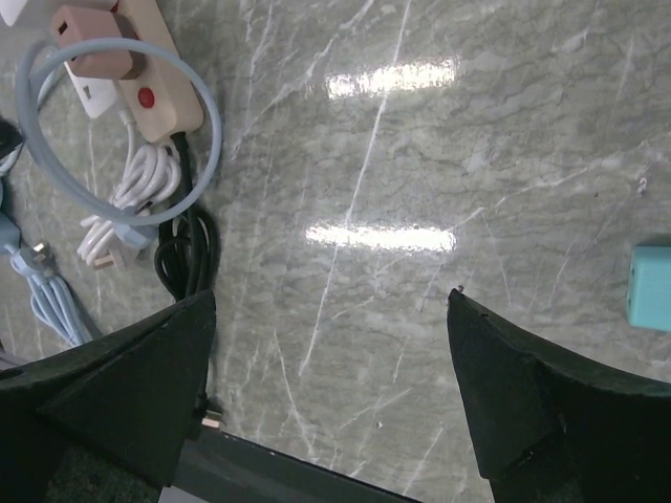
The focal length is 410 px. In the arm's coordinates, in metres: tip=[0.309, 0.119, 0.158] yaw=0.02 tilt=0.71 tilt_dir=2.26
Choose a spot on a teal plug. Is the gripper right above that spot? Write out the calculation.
Teal plug: pixel (648, 296)
Where the gripper would land: (442, 211)
Error right in the picture ≈ 0.117 m
Error up in the picture ≈ -0.025 m
Picture right, in the arm's axes = (cos(yaw), sin(yaw)) = (cos(0.02), sin(0.02)) = (1.000, 0.020)
Picture up, in the arm's axes = (-sin(yaw), cos(yaw)) = (-0.020, 1.000)
Move = error right × picture right + error up × picture up = 0.117 × (1.000, 0.020) + (-0.025) × (-0.020, 1.000) = (0.118, -0.023) m
Target = tip + move = (0.309, 0.119) + (0.118, -0.023) = (0.427, 0.096) m
Distance to move = √(0.118² + (-0.023)²) = 0.120 m
Lined up (within 0.02 m)? 0.120 ≥ 0.02, so no
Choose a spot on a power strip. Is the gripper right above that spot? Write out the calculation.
Power strip: pixel (161, 99)
Where the gripper would land: (442, 211)
Error right in the picture ≈ -0.212 m
Error up in the picture ≈ 0.072 m
Picture right, in the arm's axes = (cos(yaw), sin(yaw)) = (cos(0.02), sin(0.02)) = (1.000, 0.020)
Picture up, in the arm's axes = (-sin(yaw), cos(yaw)) = (-0.020, 1.000)
Move = error right × picture right + error up × picture up = -0.212 × (1.000, 0.020) + 0.072 × (-0.020, 1.000) = (-0.213, 0.068) m
Target = tip + move = (0.309, 0.119) + (-0.213, 0.068) = (0.096, 0.187) m
Distance to move = √((-0.213)² + 0.068²) = 0.224 m
Lined up (within 0.02 m)? 0.224 ≥ 0.02, so no
